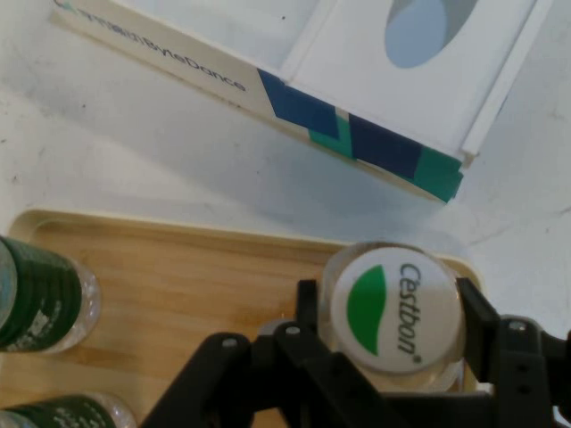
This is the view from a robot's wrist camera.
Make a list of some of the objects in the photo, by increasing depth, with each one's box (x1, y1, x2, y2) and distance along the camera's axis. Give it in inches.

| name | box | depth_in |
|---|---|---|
| white cardboard box | [54, 0, 551, 201] | 10.7 |
| green plastic bottle | [0, 238, 101, 352] | 11.3 |
| wooden tray | [0, 211, 343, 421] | 13.5 |

